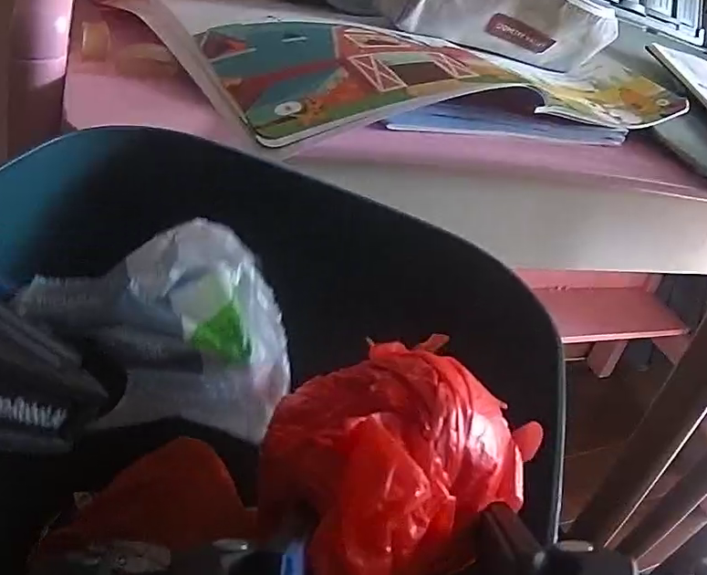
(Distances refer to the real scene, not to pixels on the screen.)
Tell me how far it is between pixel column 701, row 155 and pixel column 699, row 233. roughly 6.7 cm
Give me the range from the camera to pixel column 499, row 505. roughly 12.6 cm
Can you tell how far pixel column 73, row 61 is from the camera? roughly 34.8 cm
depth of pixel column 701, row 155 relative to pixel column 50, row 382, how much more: roughly 35.5 cm
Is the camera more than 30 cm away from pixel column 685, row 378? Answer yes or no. yes
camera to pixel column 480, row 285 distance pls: roughly 27.8 cm
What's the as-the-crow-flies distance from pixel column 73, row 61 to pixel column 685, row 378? roughly 47.2 cm
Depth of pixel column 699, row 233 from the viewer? roughly 50.3 cm
